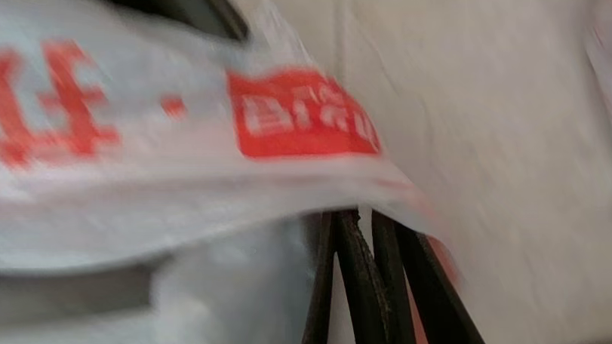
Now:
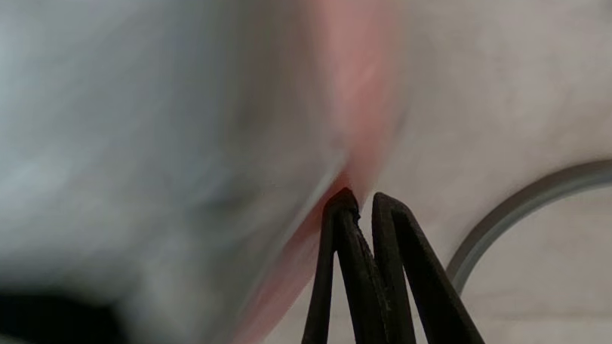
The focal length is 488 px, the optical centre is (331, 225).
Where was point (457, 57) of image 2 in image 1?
[489, 247]
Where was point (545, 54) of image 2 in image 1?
[564, 250]
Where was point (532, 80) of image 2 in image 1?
[554, 269]
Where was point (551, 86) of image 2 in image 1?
[571, 276]
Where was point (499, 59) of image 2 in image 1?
[525, 250]
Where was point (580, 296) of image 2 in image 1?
out of view
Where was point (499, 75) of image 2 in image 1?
[525, 264]
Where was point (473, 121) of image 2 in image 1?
[503, 300]
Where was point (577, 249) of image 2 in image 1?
out of view
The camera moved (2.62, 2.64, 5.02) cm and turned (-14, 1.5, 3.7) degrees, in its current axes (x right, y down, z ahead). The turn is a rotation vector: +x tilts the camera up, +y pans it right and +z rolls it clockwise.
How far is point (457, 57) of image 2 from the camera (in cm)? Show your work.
In image 1: (489, 247)
Lens distortion: small
Corrected for the turn = (489, 247) rotated by (14, -1.5, -3.7) degrees = (475, 117)
Parallax in y = 117 − 57 = 60 px
Pixels from centre = 117 − 225 = -108 px
Depth = (focal length × move down − pixels from centre × move ahead) ÷ parallax = (488 × 2.64 − (-108) × 5.02) ÷ 60 = (1288.32 − (-542.16)) ÷ 60 = 1830.48 ÷ 60 = 30.5 cm
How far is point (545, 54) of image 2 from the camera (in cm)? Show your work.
In image 1: (564, 250)
Lens distortion: small
Corrected for the turn = (564, 250) rotated by (14, -1.5, -3.7) degrees = (550, 115)
Parallax in y = 115 − 54 = 61 px
Pixels from centre = 115 − 225 = -110 px
Depth = (focal length × move down − pixels from centre × move ahead) ÷ parallax = (488 × 2.64 − (-110) × 5.02) ÷ 61 = (1288.32 − (-552.2)) ÷ 61 = 1840.52 ÷ 61 = 30.2 cm
